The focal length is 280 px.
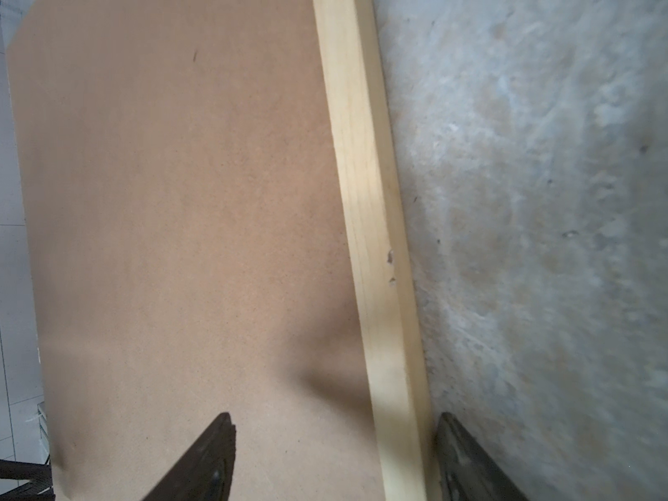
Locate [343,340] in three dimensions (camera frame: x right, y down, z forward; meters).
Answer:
(0.004, 0.033, 0.108)

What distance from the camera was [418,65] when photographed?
94mm

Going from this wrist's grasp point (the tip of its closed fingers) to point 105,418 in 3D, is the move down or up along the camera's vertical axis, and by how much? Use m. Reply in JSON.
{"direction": "down", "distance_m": 0.075}

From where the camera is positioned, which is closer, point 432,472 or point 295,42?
point 432,472

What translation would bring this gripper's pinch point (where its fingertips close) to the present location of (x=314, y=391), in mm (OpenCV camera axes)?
(-8, 0, 26)

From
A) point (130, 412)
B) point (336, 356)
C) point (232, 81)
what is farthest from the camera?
point (130, 412)

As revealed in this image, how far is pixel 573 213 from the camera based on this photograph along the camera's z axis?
0.07m

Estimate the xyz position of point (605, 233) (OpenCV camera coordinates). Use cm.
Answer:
(6.7, -0.4, 6.8)

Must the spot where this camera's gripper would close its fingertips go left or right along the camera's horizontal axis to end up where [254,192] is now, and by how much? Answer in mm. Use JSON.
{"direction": "left", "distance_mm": 35}

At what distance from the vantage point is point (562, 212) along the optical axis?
2.89 inches

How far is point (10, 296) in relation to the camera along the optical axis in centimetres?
56.6

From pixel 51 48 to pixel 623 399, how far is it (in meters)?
0.43

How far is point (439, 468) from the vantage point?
0.277ft

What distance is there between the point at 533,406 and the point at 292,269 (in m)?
0.09

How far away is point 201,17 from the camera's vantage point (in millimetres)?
142

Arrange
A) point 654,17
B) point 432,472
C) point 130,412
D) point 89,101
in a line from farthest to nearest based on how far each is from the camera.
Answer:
point 89,101
point 130,412
point 432,472
point 654,17

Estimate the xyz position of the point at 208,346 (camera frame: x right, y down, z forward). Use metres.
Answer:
(-0.066, 0.048, 0.145)

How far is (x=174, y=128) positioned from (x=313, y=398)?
0.15 m

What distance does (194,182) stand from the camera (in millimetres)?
148

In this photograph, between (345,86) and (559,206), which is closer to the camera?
(559,206)

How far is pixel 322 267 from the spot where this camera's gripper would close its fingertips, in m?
0.05

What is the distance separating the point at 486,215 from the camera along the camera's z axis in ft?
0.27

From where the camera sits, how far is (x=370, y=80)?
0.09 metres

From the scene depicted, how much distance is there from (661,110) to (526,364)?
0.06 m

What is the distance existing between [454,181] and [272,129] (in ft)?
0.24
